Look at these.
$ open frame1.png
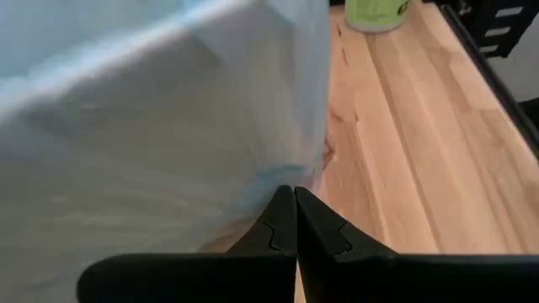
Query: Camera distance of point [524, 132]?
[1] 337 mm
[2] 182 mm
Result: 1
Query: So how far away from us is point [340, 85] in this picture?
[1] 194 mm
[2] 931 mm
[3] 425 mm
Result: 3
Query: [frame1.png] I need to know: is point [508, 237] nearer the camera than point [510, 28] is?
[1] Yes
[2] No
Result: 1
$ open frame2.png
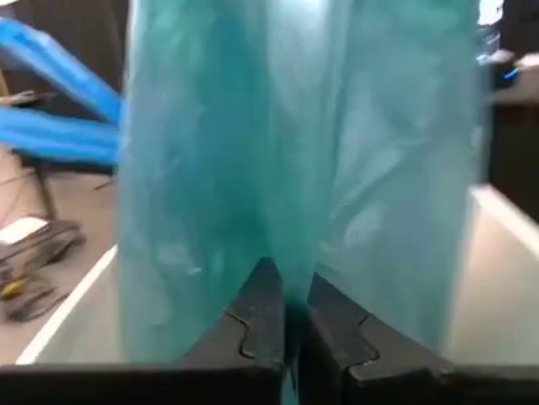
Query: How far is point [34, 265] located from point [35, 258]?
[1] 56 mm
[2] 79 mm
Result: 1
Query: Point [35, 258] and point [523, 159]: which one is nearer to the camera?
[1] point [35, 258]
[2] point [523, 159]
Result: 2
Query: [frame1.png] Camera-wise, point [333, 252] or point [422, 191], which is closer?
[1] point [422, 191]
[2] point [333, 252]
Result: 2
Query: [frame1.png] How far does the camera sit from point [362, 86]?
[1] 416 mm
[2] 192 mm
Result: 1
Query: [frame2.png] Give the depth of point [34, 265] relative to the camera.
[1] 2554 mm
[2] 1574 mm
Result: 1
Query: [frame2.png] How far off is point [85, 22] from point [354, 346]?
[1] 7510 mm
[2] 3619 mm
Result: 2
